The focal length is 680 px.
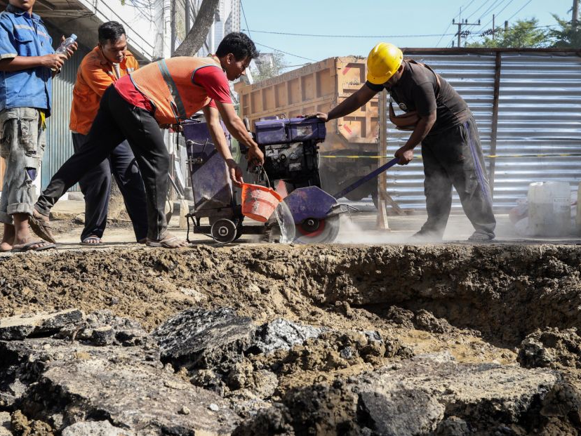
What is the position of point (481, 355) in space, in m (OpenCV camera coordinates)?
(1.13, 0.82, 4.08)

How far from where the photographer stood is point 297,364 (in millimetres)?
3304

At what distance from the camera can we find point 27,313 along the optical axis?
12.5 feet

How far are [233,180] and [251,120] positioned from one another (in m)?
10.3

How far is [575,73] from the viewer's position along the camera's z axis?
1032 centimetres

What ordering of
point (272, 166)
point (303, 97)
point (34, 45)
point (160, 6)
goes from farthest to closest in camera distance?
point (160, 6) > point (303, 97) > point (272, 166) > point (34, 45)

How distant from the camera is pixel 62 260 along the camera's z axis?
4384 mm

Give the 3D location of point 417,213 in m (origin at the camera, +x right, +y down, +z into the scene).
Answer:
(1.81, -0.06, 9.82)

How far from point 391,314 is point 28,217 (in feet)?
8.49

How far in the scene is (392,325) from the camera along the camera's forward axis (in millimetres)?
4582

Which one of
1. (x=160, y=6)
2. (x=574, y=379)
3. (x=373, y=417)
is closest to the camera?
(x=373, y=417)

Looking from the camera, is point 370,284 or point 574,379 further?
point 370,284

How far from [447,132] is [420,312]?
2014mm

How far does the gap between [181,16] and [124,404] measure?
74.9 ft

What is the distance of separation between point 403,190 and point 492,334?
5.45 m

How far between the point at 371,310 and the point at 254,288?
866 mm

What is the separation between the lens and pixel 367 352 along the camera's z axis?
3.51 metres

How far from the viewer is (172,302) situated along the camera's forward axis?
4205 millimetres

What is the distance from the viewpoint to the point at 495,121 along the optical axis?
33.2 feet

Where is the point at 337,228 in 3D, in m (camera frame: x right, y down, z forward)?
(0.39, 0.09, 5.72)

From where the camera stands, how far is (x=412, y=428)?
2399mm

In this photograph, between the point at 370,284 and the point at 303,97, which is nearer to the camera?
the point at 370,284

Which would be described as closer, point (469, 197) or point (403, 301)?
point (403, 301)
